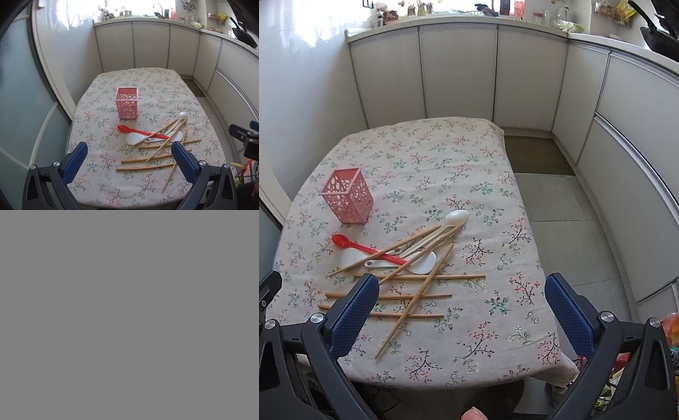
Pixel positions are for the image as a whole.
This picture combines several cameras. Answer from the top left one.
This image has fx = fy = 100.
I need the width of the pink perforated utensil holder seen at [127, 103]. Answer in cm. Leave out the unit. 7.0
The table seen at [145, 76] or the white spoon seen at [183, 114], farther from camera? table
Before I go further, how long is the pink perforated utensil holder seen at [127, 103], in cm? Leave out the unit. 12.3
